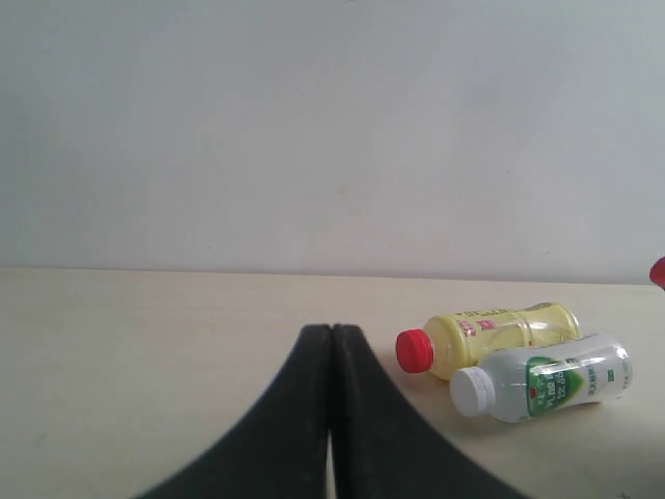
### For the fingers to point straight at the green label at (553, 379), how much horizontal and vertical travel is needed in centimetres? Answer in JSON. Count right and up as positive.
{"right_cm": 19.1, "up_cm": -20.9}

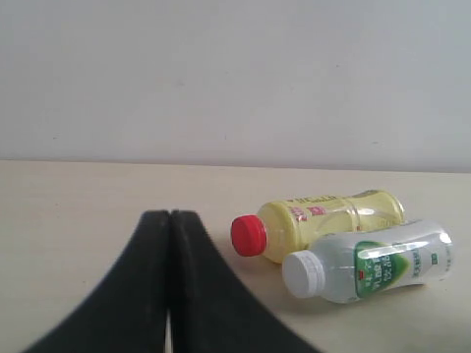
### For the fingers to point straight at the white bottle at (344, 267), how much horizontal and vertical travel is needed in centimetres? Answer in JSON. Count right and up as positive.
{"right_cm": 15.5, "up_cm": -20.7}

